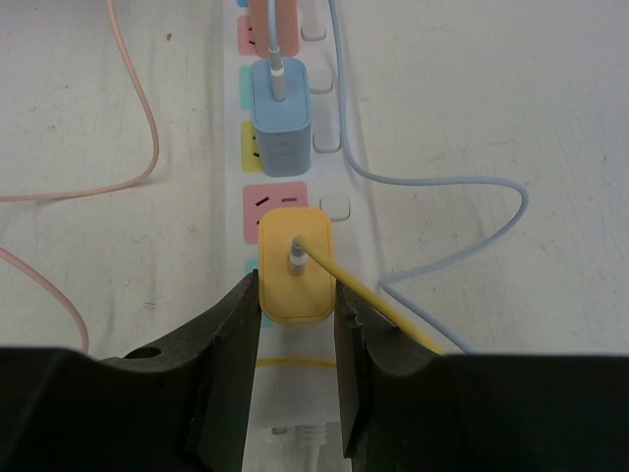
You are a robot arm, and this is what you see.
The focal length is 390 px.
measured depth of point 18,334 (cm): 20.4
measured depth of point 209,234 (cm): 22.5
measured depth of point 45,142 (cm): 24.5
